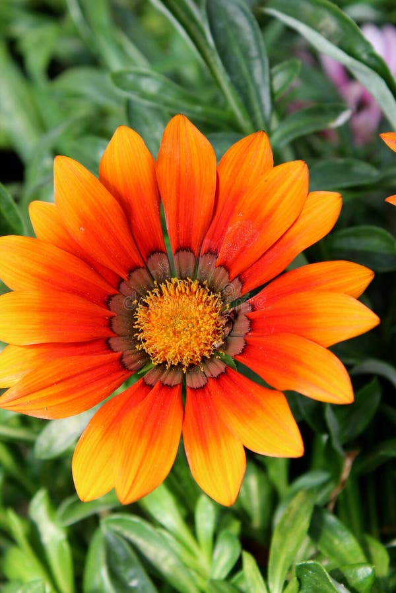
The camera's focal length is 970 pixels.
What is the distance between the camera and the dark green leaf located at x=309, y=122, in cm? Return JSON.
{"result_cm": 23.3}
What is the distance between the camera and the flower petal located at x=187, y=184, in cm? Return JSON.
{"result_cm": 20.5}
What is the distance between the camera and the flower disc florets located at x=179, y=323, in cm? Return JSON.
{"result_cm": 22.5}
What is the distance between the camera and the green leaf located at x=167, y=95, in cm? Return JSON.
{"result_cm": 23.6}
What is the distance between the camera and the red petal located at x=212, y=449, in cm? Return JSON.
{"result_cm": 19.0}
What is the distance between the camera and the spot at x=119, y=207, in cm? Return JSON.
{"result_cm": 20.5}
